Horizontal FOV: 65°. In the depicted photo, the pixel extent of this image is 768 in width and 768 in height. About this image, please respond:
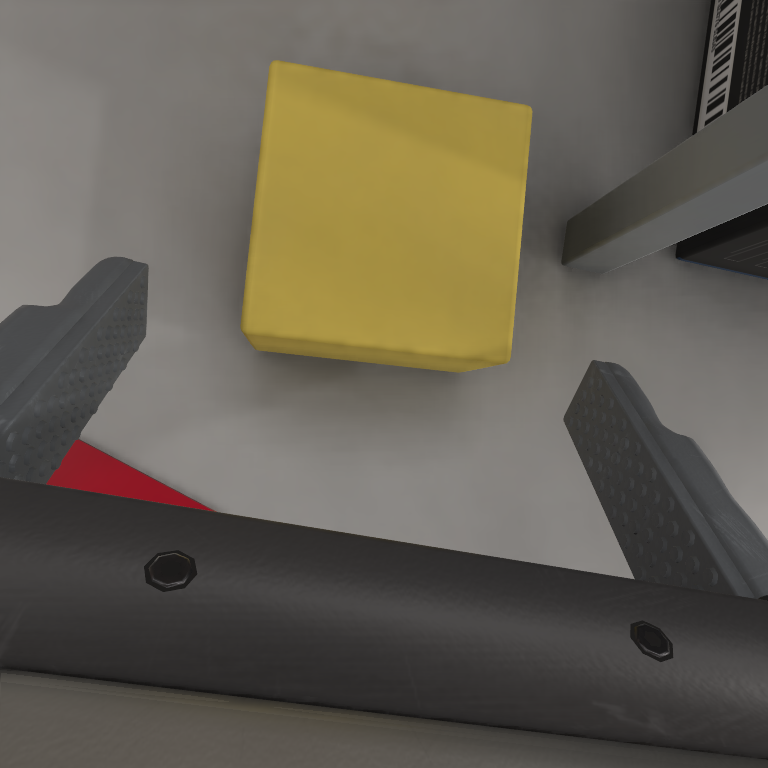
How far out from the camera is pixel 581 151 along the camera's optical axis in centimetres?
22.7

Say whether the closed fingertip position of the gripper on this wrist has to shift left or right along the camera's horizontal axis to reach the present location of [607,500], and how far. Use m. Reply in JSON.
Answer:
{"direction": "right", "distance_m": 0.053}

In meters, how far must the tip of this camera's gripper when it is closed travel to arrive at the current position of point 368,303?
0.016

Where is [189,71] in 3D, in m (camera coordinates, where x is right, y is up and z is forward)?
(-0.067, 0.108, 0.207)

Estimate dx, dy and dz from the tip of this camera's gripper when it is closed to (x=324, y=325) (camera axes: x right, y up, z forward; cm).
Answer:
(-1.3, 0.6, 0.8)

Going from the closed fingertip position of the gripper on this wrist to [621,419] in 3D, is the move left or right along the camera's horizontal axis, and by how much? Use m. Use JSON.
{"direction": "right", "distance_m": 0.056}

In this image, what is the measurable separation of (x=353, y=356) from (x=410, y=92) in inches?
3.08

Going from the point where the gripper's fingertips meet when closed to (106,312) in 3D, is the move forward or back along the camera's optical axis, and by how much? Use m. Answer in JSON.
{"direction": "back", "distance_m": 0.035}

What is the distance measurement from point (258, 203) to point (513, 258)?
0.234 ft

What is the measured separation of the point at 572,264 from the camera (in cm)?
21.9

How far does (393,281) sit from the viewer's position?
0.164m

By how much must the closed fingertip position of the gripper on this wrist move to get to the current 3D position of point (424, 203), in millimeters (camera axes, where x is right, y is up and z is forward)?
(14, 40, 13)

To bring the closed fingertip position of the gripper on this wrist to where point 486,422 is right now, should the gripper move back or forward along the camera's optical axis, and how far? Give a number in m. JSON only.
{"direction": "forward", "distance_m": 0.065}

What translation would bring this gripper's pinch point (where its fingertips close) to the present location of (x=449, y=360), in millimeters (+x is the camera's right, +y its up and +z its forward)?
(22, -2, 22)

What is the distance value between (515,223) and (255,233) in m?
0.072

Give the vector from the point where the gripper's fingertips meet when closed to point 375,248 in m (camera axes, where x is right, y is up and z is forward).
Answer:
(0.000, 0.028, 0.011)

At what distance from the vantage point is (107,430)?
199mm

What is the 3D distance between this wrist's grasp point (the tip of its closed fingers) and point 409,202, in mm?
44

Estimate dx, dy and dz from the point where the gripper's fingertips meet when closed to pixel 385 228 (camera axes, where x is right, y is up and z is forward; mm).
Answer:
(3, 33, 11)

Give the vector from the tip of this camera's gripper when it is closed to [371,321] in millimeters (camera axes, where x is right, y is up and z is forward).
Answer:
(-1, 8, 10)
